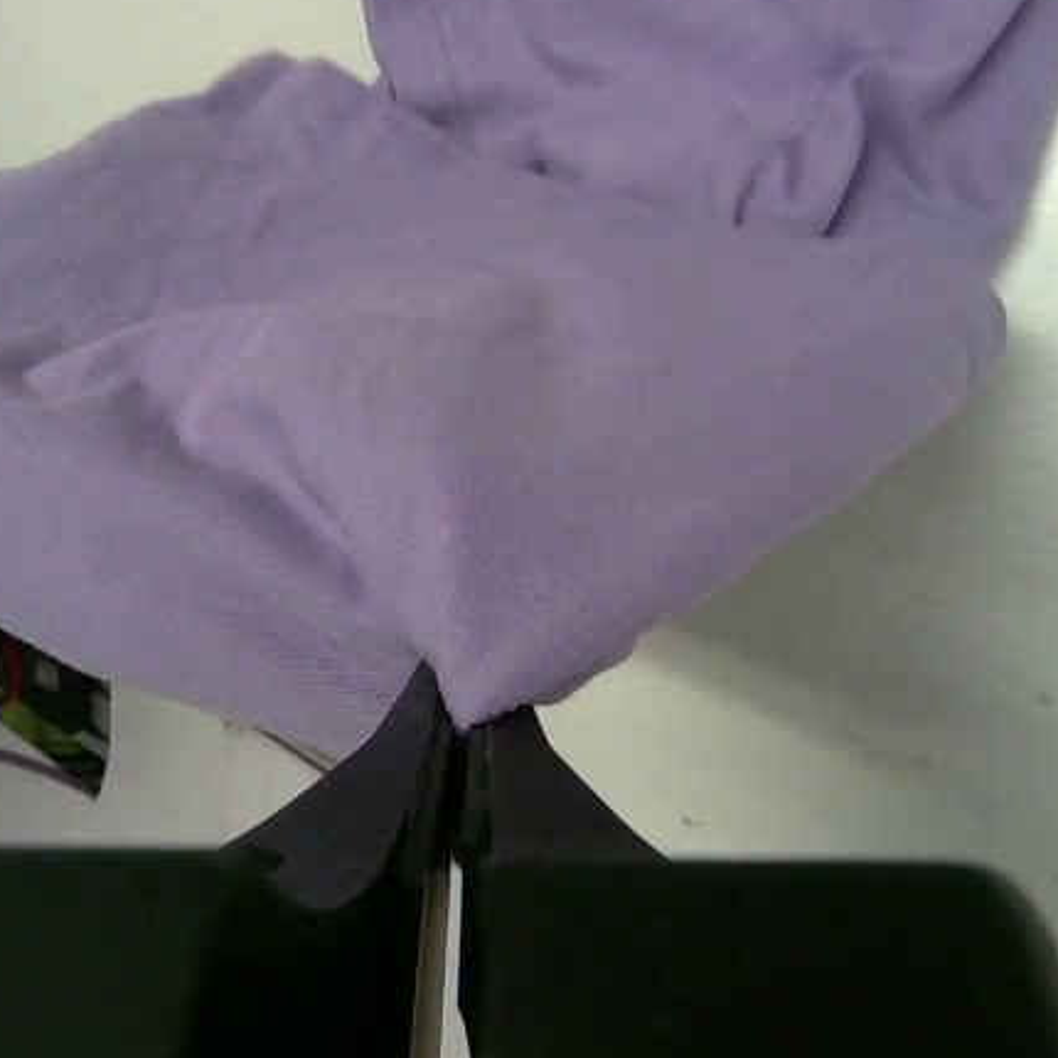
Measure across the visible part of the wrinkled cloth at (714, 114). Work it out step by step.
Physical span ≈ 19.1 cm
Opposite edges: (421, 114), (1051, 114)
Span in pixels = 1051 − 421 = 630 px
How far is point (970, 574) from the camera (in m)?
0.282
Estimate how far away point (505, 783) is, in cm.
9.2
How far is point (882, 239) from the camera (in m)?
0.260
